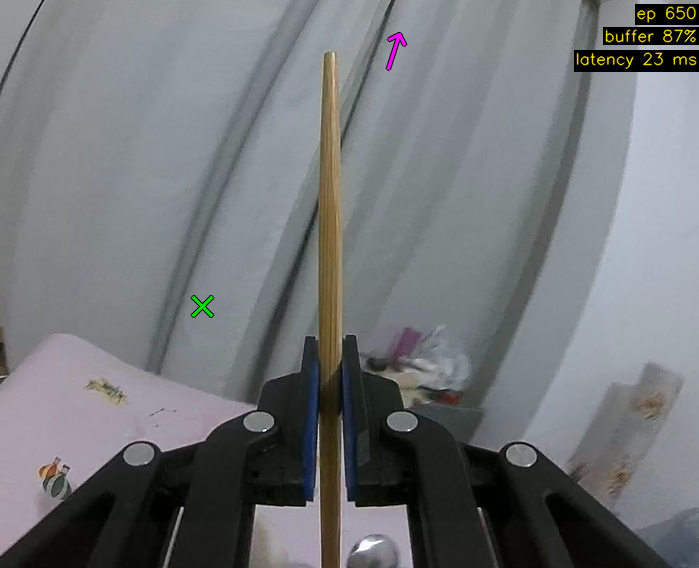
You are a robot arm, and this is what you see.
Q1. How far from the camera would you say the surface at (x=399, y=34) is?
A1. 988 mm

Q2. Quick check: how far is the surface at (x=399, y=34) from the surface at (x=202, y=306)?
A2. 989 mm

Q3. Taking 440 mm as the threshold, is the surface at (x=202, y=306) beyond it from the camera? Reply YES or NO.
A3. YES

